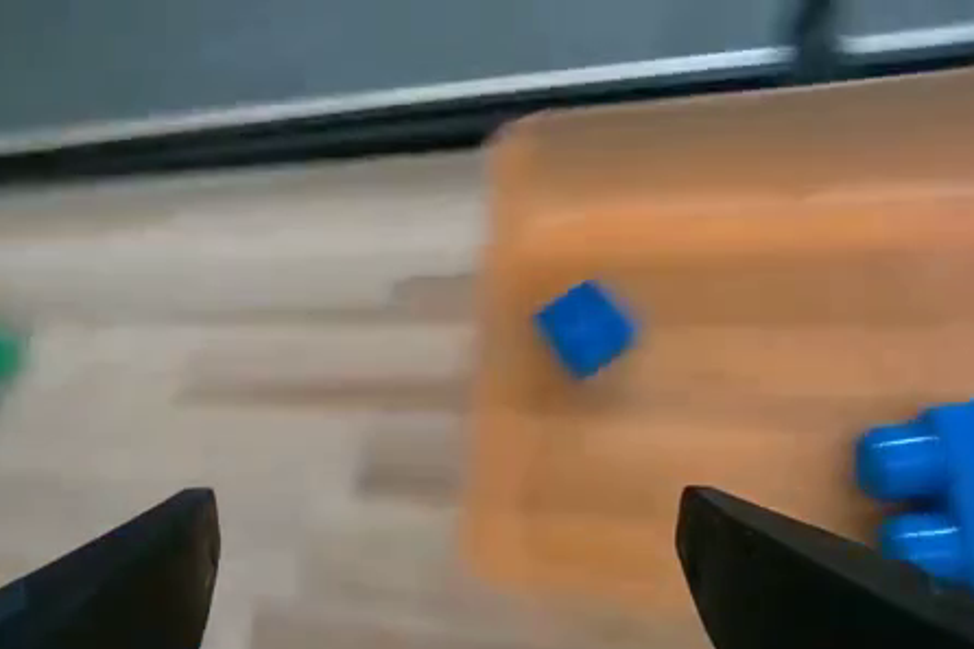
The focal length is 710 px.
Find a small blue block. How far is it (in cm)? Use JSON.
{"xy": [586, 326], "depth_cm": 29.9}
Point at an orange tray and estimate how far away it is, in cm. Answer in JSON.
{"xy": [824, 228], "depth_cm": 30.3}
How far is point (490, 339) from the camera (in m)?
0.340
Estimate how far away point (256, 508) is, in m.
0.356
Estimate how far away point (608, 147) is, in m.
0.284
